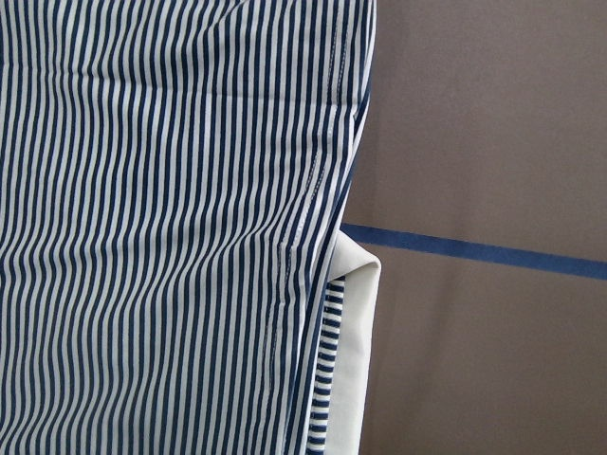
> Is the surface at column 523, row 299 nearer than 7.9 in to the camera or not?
Nope
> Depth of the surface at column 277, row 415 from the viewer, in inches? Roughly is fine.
9 in
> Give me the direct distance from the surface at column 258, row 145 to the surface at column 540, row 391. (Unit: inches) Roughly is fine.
8 in
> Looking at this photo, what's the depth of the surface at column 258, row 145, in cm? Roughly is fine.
25 cm
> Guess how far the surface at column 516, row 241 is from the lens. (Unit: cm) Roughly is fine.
25 cm
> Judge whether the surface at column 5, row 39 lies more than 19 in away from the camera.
Nope
